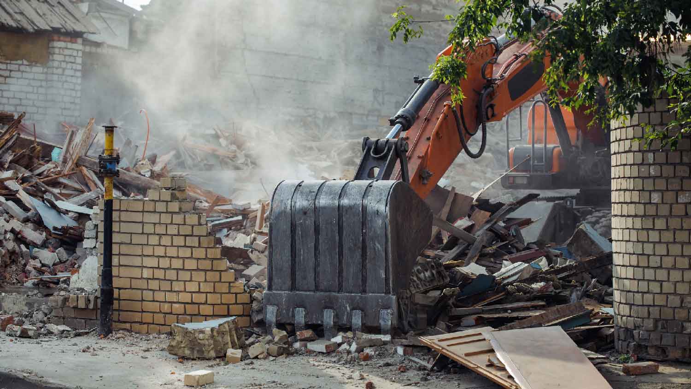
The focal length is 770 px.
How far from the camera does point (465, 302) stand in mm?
8461

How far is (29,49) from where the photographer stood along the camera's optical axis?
21.0 meters

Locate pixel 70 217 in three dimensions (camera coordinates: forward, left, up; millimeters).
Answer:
(11633, 4131, -350)

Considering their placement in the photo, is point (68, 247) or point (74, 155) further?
point (74, 155)

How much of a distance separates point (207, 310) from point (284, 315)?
2.95ft

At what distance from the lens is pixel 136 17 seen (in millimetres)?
26281

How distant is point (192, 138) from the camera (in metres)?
22.8

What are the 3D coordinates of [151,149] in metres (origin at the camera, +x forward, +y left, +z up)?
(21.12, 5.30, 1.24)

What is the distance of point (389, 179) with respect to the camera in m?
8.10

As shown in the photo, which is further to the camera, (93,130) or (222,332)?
(93,130)

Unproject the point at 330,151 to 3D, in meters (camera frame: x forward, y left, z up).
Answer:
(24.94, 0.47, 1.39)

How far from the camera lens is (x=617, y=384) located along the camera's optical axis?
246 inches

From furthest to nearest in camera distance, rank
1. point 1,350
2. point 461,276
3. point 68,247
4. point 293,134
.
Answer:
point 293,134 → point 68,247 → point 461,276 → point 1,350

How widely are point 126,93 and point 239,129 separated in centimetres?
415

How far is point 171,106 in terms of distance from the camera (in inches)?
1035

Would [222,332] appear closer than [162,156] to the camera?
Yes

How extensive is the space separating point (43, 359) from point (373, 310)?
9.50ft

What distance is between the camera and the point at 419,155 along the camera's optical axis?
329 inches

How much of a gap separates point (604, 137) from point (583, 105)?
55.9 inches

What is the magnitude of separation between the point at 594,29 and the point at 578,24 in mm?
169

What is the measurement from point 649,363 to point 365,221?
9.05ft

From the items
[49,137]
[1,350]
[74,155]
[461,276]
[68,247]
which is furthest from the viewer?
[49,137]

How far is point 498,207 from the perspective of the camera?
1227 centimetres
